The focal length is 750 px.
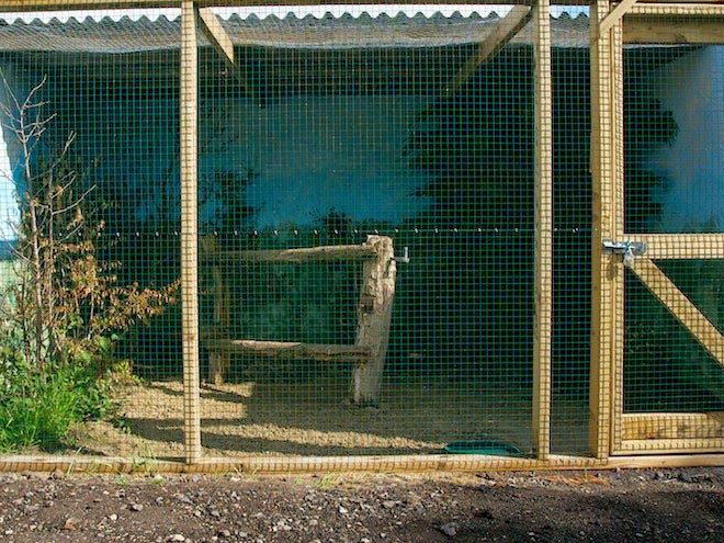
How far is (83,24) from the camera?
4538mm

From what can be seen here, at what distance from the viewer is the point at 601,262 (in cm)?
366

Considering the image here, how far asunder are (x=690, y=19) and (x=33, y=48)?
4.04 m

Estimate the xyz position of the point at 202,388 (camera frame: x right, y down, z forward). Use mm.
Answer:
(-1212, 888, 5684)

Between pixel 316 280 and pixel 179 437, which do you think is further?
pixel 316 280

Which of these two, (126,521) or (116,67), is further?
(116,67)

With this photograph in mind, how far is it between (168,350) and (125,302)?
964 mm

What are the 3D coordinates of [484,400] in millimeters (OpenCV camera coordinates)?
(844, 891, 5203)

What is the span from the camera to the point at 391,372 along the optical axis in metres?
5.32

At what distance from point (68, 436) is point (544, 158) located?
2.96 m

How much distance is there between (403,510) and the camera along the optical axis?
324 centimetres

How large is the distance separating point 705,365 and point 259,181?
12.0 ft

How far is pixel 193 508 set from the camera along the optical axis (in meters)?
3.24

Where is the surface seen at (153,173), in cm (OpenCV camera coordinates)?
(-164, -77, 582)

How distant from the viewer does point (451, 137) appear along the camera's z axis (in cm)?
602

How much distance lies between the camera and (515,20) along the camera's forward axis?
396 cm

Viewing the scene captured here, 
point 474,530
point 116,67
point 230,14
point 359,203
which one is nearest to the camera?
point 474,530

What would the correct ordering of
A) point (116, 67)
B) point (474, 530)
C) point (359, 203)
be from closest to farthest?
point (474, 530), point (116, 67), point (359, 203)

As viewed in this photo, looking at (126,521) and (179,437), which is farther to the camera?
(179,437)

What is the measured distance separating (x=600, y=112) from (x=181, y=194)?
2070 millimetres

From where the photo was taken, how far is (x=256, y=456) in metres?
4.03

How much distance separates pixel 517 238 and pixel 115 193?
3.13 m

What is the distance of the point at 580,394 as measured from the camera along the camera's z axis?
5.42m
